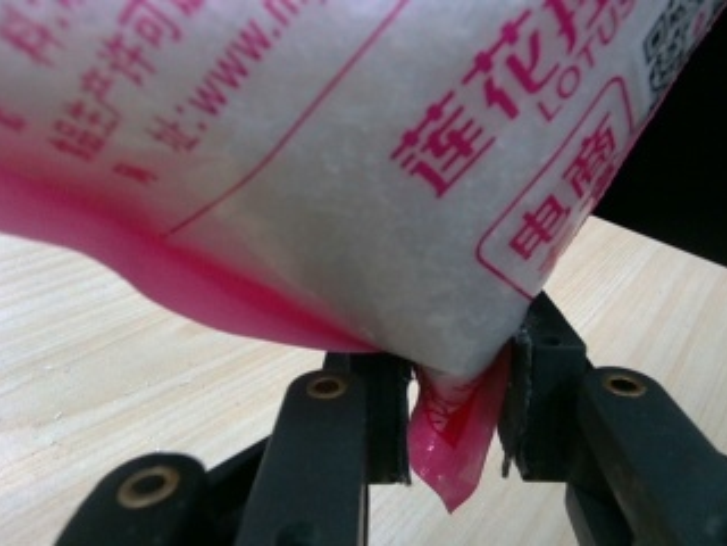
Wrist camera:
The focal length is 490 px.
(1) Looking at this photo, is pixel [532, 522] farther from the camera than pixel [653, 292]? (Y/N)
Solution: N
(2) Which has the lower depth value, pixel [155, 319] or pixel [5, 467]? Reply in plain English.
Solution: Pixel [5, 467] is closer.
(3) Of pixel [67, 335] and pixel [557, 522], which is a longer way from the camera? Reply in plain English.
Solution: Pixel [67, 335] is farther.
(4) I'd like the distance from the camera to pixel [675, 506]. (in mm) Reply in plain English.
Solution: About 47 millimeters.
